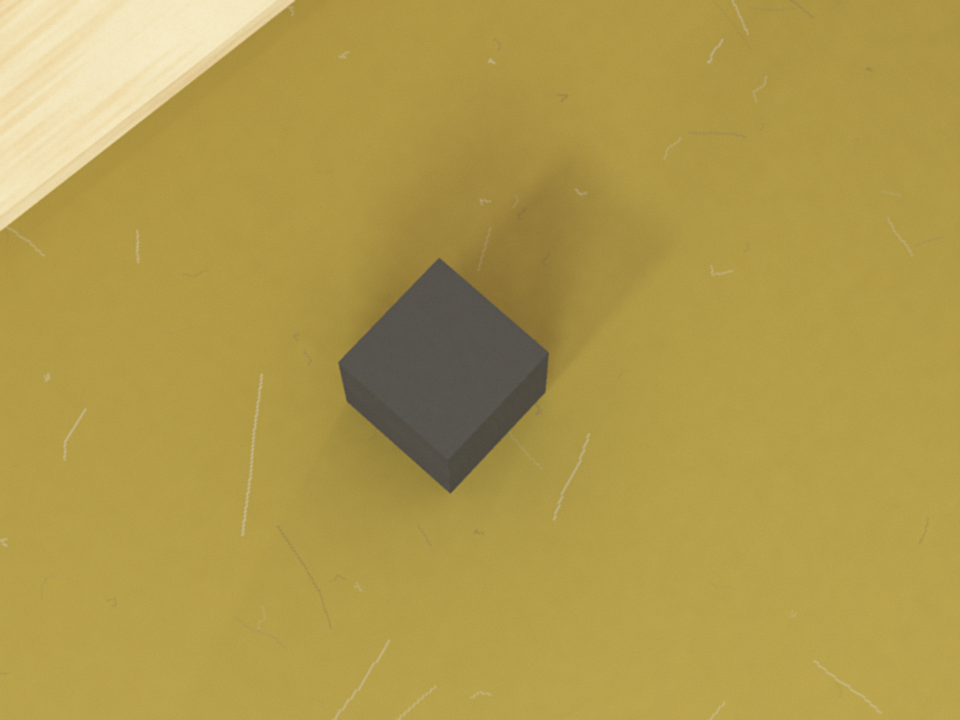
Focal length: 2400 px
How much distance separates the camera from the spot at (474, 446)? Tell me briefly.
43.9 cm or so.
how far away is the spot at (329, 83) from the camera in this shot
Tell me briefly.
Approximately 47.6 cm.
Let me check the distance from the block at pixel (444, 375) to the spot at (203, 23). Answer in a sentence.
It's about 9.4 cm.
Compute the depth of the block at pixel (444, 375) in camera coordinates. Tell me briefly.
Looks like 43.1 cm.
